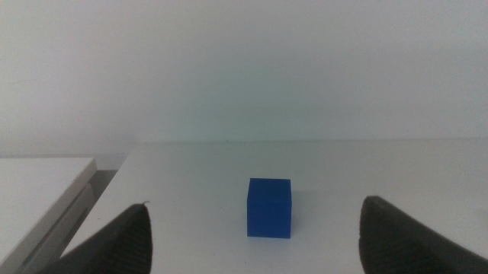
<question>How wide does the hand have to open to take the blue cube? No need to be exact.</question>
<answer>5 cm</answer>
<question>The blue cube — real length? No need to be exact.</question>
<answer>7 cm</answer>
<question>Guess how far the blue cube is from the lens. No need to be exact.</question>
<answer>40 cm</answer>
